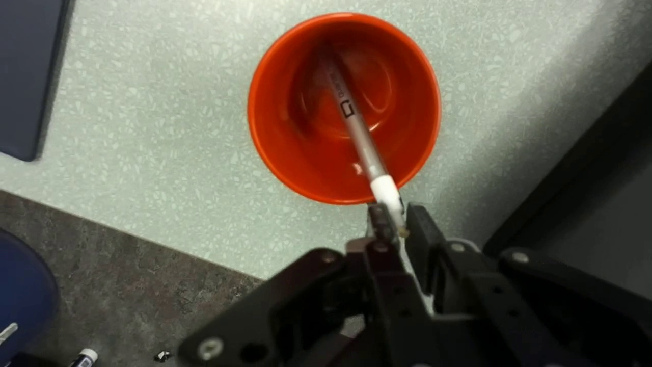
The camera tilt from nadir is 23°.
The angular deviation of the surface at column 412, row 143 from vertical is 6°.
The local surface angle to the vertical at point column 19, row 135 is 87°.
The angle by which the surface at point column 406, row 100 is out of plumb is 8°.
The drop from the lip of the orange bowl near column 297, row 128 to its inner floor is 7.9 centimetres.
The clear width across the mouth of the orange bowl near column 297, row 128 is 8.1 centimetres.
